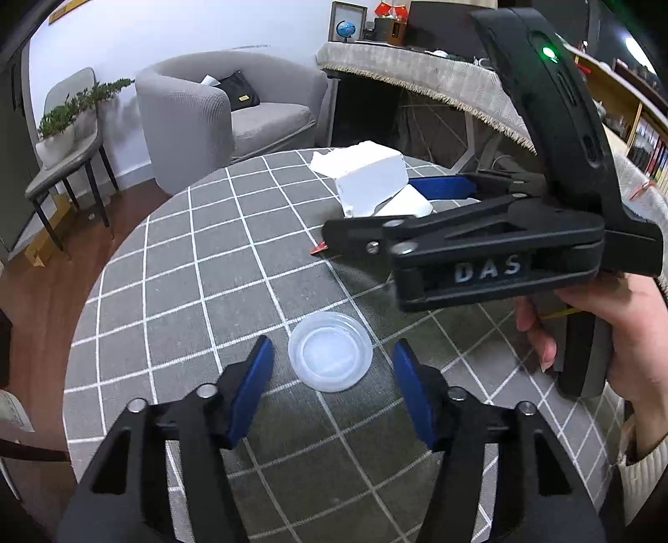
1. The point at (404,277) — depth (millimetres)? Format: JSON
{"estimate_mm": 73}
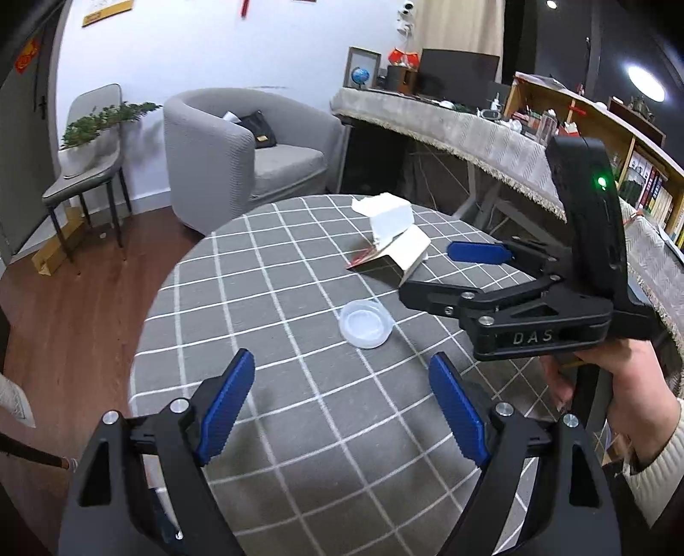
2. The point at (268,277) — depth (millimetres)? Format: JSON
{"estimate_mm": 226}
